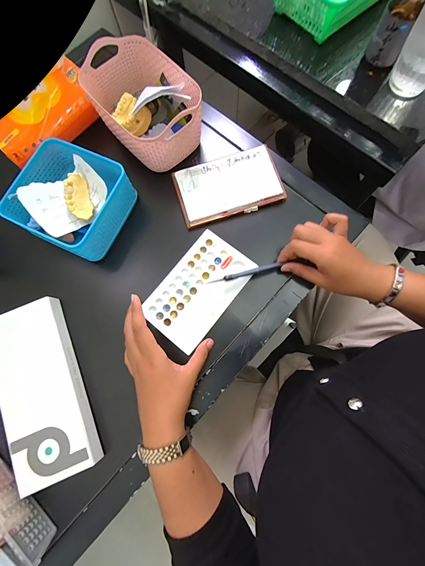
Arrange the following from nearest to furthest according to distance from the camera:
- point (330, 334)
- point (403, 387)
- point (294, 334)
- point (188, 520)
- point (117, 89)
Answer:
point (403, 387) → point (188, 520) → point (117, 89) → point (330, 334) → point (294, 334)

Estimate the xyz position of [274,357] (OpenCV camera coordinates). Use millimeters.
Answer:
(138, 166, 572)

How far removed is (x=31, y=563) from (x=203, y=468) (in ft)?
0.603

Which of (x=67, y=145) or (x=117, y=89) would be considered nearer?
(x=67, y=145)

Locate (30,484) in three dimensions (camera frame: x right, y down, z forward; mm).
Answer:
(-208, 230, 292)

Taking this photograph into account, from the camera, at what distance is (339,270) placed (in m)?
0.306

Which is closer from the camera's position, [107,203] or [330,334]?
[107,203]

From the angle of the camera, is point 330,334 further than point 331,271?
Yes

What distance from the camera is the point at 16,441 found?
305 millimetres

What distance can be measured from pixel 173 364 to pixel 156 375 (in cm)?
2.6

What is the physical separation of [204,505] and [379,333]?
364 millimetres

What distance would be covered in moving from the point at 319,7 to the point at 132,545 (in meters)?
1.068

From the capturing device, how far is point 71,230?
351mm

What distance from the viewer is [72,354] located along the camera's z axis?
0.345 metres

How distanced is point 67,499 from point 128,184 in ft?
1.364

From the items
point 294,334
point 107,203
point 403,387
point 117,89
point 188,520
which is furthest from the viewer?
point 294,334

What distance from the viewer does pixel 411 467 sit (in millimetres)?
156

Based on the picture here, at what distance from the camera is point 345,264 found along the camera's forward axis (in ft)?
0.997

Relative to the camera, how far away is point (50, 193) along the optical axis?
13.90 inches

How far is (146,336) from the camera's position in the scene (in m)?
0.299

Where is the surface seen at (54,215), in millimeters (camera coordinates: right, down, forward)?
(-213, -91, 346)

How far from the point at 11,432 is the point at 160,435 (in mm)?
191

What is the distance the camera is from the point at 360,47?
36.0cm
